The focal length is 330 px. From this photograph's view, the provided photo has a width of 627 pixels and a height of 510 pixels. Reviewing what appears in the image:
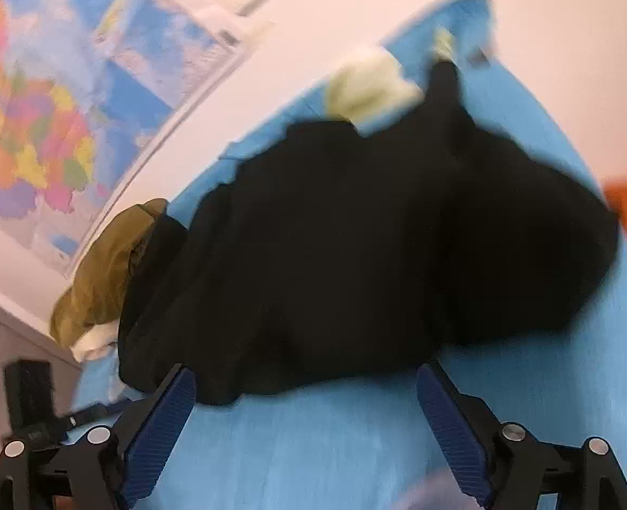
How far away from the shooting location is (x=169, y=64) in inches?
14.95

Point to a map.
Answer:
(35, 109)

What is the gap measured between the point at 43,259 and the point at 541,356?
3.581 feet

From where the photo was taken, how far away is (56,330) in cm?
54.3

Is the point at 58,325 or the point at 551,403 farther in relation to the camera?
the point at 58,325

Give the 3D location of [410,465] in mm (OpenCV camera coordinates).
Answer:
(45, 93, 124)

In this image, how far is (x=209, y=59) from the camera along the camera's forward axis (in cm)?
37.7

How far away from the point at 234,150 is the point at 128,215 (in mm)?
230

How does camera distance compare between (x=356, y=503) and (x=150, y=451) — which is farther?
(x=356, y=503)

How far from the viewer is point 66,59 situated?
0.351 metres

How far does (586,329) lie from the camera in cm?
9.9

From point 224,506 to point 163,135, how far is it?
49.7 cm

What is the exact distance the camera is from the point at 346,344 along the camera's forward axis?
0.495ft

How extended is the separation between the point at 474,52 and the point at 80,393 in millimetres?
885

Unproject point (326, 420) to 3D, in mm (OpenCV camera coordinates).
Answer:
(8, 94, 174)

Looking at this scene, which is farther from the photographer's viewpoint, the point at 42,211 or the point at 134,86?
the point at 42,211

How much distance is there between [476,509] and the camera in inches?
3.48

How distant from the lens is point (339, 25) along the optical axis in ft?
1.095
